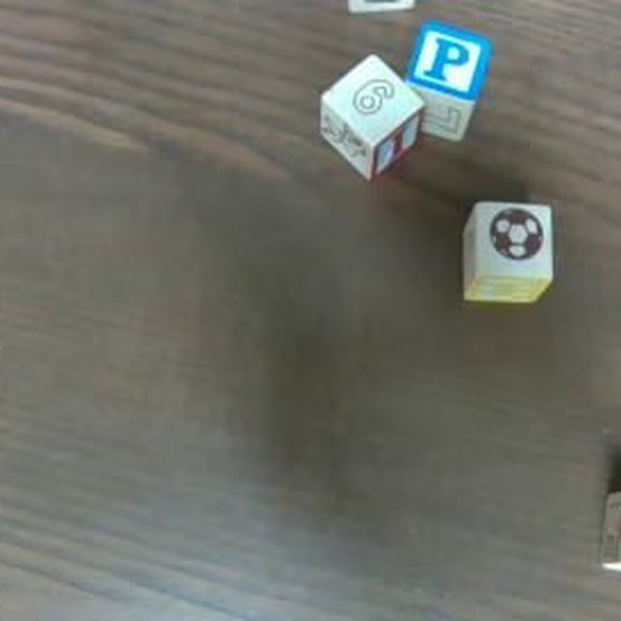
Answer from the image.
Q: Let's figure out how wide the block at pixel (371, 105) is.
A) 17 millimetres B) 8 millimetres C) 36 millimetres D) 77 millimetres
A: C
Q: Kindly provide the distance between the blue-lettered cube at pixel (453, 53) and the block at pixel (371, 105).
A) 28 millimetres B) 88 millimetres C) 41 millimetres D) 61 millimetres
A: C
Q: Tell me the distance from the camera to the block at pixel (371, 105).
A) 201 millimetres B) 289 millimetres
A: B
